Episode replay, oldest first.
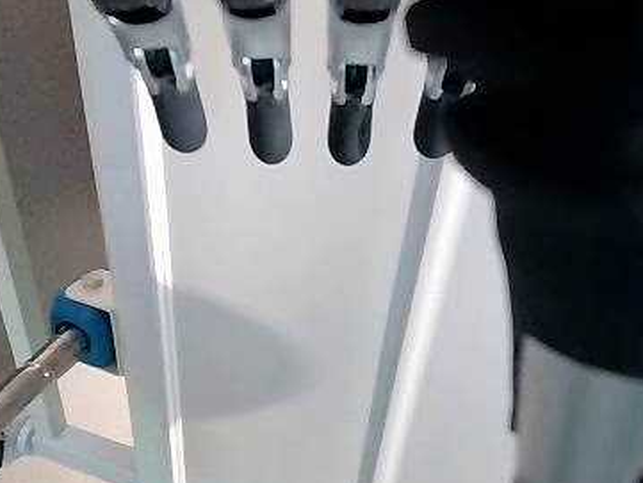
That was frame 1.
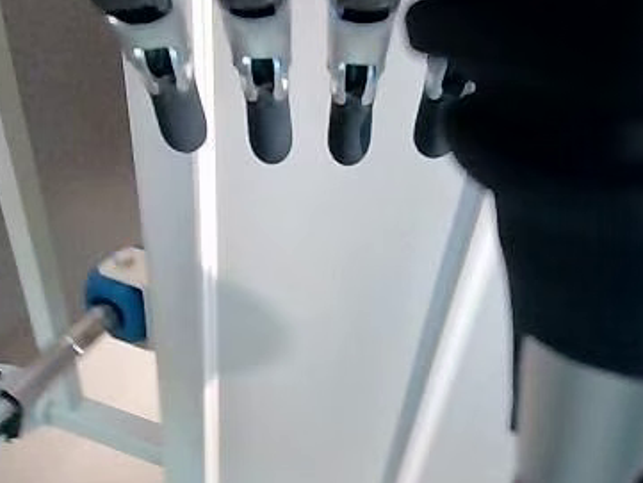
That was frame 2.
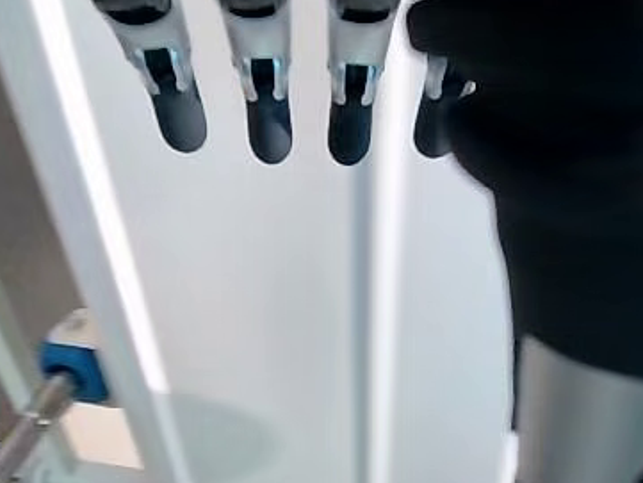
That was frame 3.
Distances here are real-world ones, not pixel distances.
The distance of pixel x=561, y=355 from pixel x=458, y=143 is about 0.028 meters.
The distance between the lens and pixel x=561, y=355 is 0.065 meters.
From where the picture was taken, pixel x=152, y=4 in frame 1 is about 0.115 meters away.
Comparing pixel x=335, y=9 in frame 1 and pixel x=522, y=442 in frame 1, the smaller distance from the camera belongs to pixel x=522, y=442 in frame 1.
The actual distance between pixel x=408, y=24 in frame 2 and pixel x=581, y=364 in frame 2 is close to 0.045 meters.
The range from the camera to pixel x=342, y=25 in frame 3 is 0.148 meters.
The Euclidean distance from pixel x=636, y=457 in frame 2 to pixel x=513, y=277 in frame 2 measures 0.027 meters.
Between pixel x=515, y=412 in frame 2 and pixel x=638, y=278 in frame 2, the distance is 0.031 meters.
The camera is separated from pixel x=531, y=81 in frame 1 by 0.056 meters.
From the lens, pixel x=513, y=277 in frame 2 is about 0.068 meters away.
